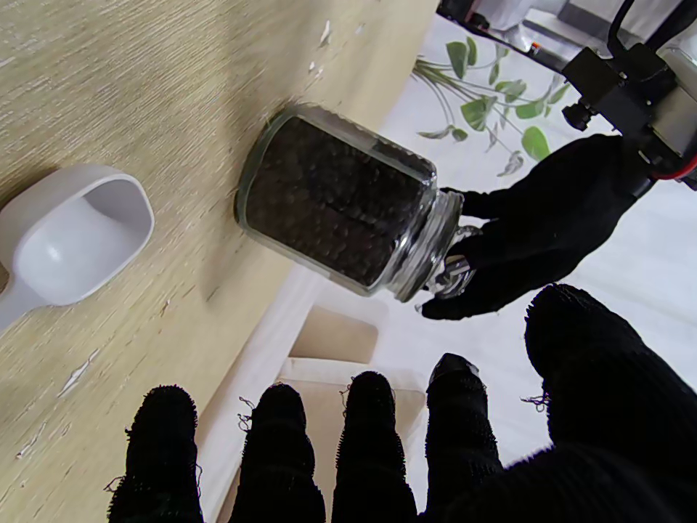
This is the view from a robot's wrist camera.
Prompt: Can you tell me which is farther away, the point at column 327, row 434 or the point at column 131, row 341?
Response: the point at column 327, row 434

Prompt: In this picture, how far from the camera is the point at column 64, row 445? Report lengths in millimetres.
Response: 222 mm

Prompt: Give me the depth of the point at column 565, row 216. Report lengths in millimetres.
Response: 252 mm

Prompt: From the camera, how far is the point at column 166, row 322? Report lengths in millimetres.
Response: 277 mm

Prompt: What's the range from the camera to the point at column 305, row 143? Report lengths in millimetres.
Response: 264 mm

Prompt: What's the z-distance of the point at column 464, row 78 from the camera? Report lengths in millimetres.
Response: 1002 mm

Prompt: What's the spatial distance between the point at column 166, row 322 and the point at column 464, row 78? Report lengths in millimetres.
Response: 981 mm

